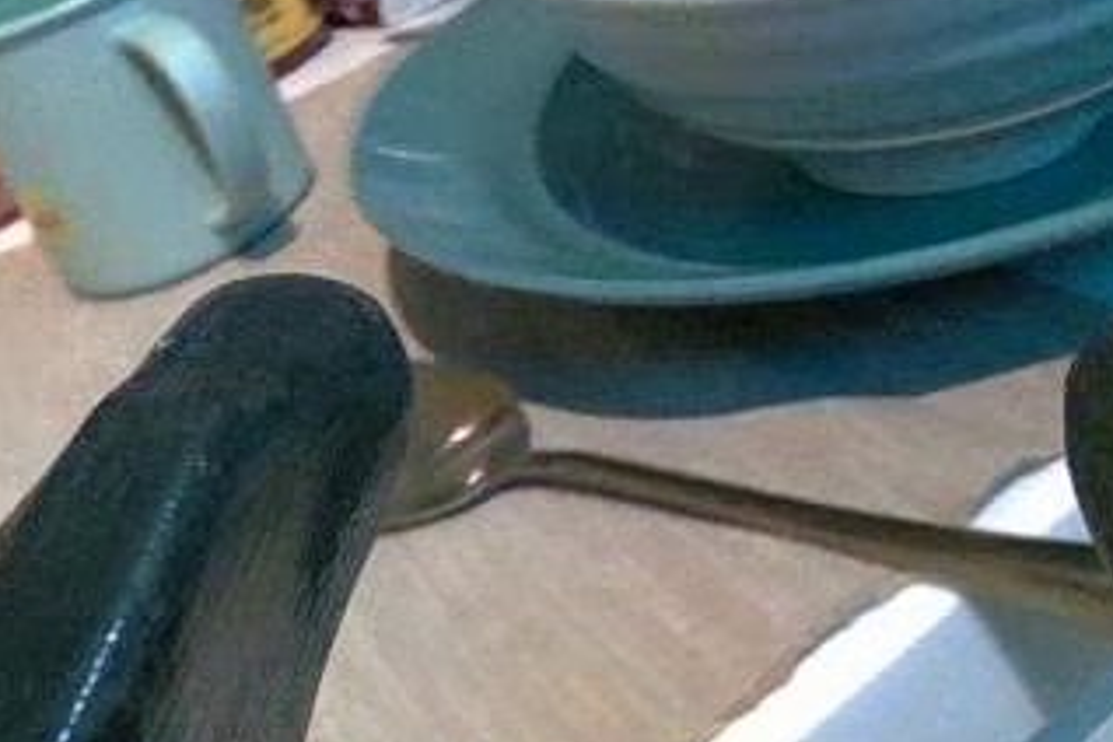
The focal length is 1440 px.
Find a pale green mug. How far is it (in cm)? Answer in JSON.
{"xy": [106, 82], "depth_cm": 34.6}
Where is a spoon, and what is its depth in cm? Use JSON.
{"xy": [474, 453], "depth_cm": 25.3}
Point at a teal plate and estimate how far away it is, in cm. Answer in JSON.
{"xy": [512, 169], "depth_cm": 31.3}
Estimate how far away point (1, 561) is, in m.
0.066
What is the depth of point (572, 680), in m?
0.205
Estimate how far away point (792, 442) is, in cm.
23.4
